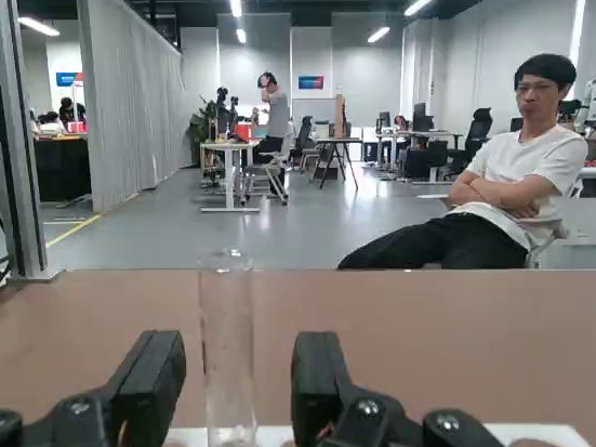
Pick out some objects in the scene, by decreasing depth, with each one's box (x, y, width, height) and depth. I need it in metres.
computer monitor: [412, 115, 22, 17], 6.454 m
ceiling light: [18, 17, 41, 20], 6.106 m
black office chair: [448, 108, 44, 66], 5.992 m
white desk: [200, 141, 60, 71], 4.316 m

